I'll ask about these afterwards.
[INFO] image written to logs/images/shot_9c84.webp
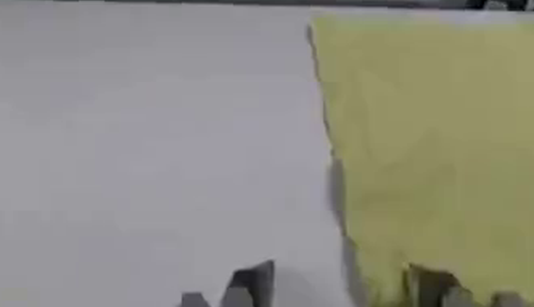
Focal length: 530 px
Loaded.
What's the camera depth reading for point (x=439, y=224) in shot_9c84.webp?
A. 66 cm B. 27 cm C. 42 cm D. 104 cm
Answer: B. 27 cm
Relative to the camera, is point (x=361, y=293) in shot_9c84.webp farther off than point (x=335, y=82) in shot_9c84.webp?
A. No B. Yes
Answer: A. No
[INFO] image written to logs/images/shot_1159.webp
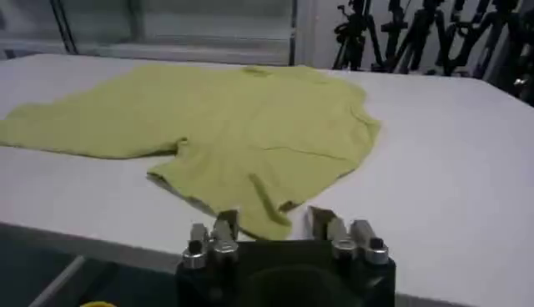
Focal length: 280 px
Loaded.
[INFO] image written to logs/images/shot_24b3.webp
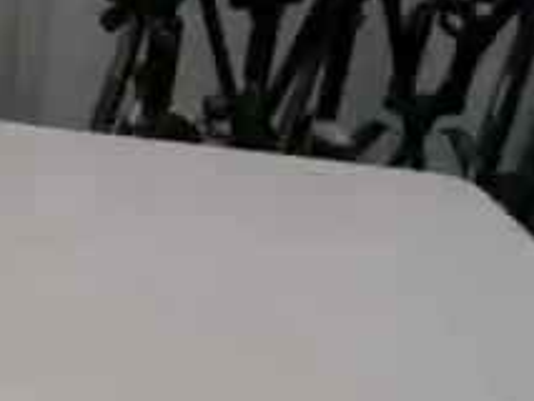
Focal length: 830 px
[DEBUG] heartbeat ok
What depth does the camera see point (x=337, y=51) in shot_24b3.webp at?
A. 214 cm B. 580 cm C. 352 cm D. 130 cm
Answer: D. 130 cm
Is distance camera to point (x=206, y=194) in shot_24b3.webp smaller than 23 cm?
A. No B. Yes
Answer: A. No
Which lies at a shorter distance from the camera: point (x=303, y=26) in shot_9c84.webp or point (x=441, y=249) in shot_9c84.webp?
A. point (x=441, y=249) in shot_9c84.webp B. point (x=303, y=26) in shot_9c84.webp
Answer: A. point (x=441, y=249) in shot_9c84.webp
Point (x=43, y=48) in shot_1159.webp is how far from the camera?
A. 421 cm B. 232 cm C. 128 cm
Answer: C. 128 cm
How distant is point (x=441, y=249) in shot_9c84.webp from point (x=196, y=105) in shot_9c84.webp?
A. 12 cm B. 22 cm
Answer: B. 22 cm
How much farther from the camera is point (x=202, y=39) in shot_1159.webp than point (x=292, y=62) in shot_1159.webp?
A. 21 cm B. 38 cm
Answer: B. 38 cm
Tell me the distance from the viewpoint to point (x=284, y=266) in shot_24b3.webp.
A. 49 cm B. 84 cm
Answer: A. 49 cm
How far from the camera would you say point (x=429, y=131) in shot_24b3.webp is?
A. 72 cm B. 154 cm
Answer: B. 154 cm
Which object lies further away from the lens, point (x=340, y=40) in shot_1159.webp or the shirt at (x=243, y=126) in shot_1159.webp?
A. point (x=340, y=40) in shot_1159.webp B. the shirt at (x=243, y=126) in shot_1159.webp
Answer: A. point (x=340, y=40) in shot_1159.webp
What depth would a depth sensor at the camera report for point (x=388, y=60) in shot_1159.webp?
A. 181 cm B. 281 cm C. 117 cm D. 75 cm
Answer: C. 117 cm
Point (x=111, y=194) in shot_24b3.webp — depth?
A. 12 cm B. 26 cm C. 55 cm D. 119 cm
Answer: C. 55 cm
